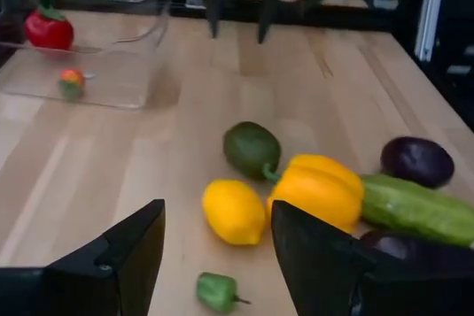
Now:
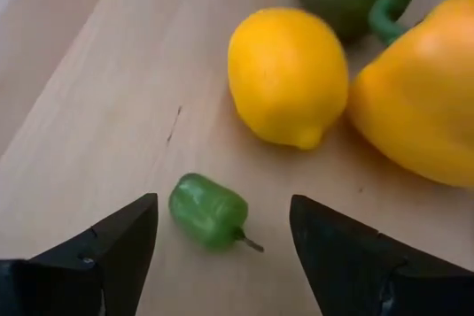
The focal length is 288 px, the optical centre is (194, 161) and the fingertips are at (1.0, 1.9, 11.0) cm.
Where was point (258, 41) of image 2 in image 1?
[217, 197]
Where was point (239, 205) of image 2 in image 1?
[232, 282]
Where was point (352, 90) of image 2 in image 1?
[266, 211]
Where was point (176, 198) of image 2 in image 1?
[200, 288]
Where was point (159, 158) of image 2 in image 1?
[181, 269]
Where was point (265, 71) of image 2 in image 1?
[225, 211]
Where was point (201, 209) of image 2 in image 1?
[215, 289]
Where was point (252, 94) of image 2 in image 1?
[221, 223]
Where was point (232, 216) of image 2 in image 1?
[230, 288]
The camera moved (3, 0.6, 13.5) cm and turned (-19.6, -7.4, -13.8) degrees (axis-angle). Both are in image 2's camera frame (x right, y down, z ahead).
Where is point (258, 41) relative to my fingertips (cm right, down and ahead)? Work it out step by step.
Same point in image 1: (217, 197)
Lens distortion: small
With the camera's turn undone = (217, 197) rotated by (19.6, 7.4, 13.8) degrees = (258, 107)
Parallax in y = 107 - 41 = 66 px
Pixels from centre = 107 - 161 = -54 px
Depth = (focal length * move down - pixels from centre * move ahead) / parallax = (288 * 0.6 - (-54) * 13.5) / 66 = (172.8 - (-729)) / 66 = 901.8 / 66 = 13.7 cm
Right of the camera = (x - centre x) * depth / focal length = (258 - 194) * 13.7 / 288 = 3.0 cm
Down from the camera = (y - centre y) * depth / focal length = (41 - 161) * 13.7 / 288 = -5.7 cm
Offset = (right, down, depth) - fingertips = (3.0, -5.7, 13.7) - (1.0, 1.9, 11.0) = (2.0, -7.6, 2.7) cm
Is that point where the fingertips would close? no
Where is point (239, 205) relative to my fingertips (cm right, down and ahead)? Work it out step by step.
Same point in image 1: (232, 282)
Lens distortion: small, but the point shifts too little to triangulate reliably
Depth by eye: about 12.6 cm
Right of the camera = (x - centre x) * depth / focal length = (239 - 194) * 12.6 / 288 = 2.0 cm
Down from the camera = (y - centre y) * depth / focal length = (205 - 161) * 12.6 / 288 = 1.9 cm
Offset = (right, down, depth) - fingertips = (2.0, 1.9, 12.6) - (1.0, 1.9, 11.0) = (1.0, 0.0, 1.6) cm
Is that point where the fingertips would close? no
